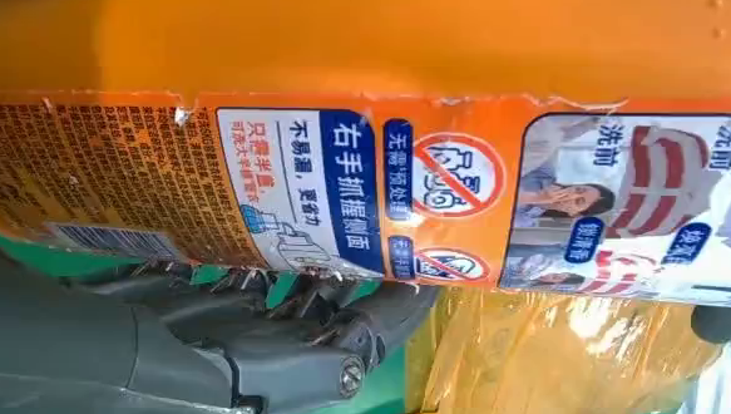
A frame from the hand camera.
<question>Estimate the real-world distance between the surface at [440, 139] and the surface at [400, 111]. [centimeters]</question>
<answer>I get 0.8 centimeters.</answer>
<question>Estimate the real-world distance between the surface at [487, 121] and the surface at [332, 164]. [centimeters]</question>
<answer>I get 2.6 centimeters.</answer>
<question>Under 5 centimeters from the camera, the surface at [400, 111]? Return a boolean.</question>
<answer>false</answer>
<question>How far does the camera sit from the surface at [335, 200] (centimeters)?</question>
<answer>9.5 centimeters from the camera.</answer>
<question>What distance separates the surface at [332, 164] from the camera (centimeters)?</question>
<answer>9.0 centimeters.</answer>
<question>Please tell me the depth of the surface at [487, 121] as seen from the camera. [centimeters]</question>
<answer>Maybe 8.1 centimeters.</answer>
